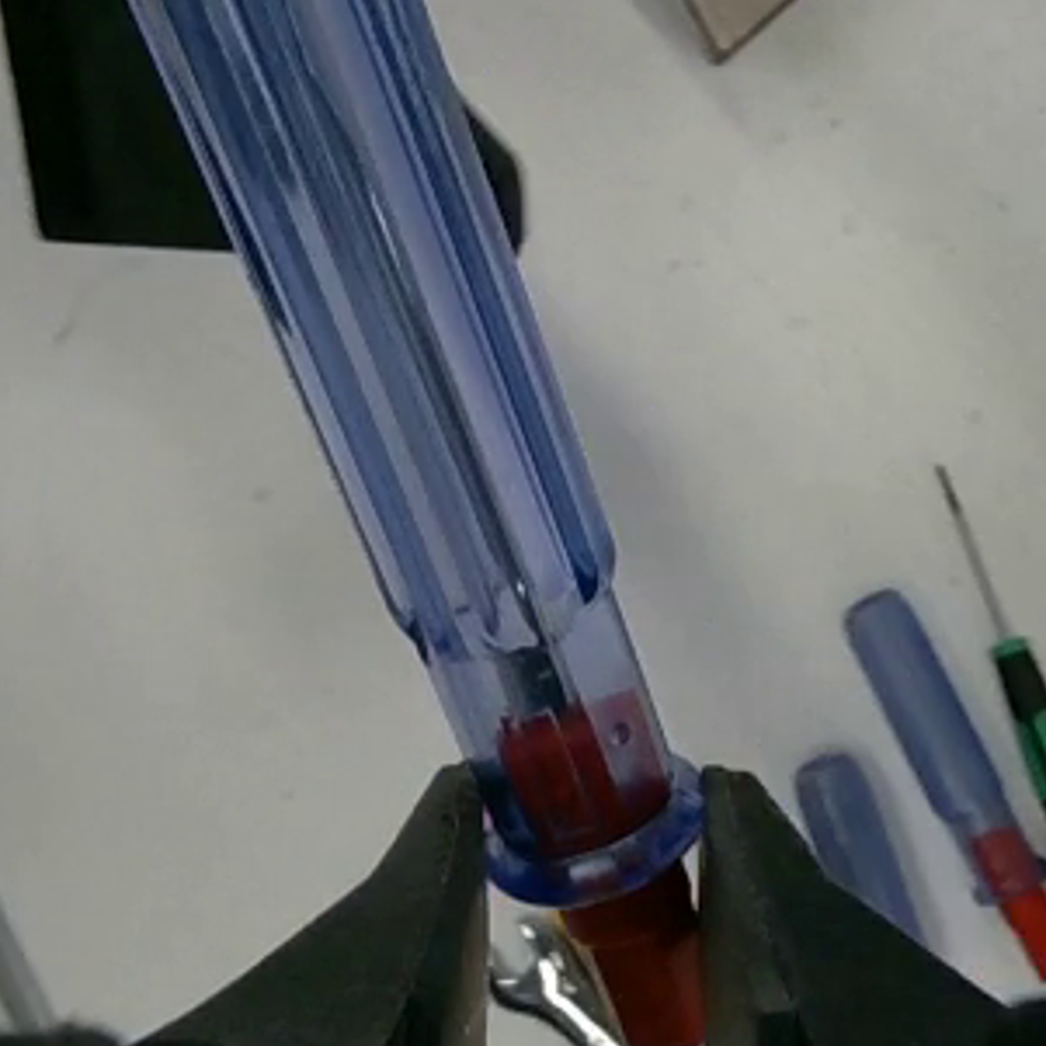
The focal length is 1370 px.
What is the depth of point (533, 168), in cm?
40.1
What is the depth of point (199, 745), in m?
0.41
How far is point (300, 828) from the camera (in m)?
0.40
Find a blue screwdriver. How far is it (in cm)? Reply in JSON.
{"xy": [370, 265], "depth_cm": 10.8}
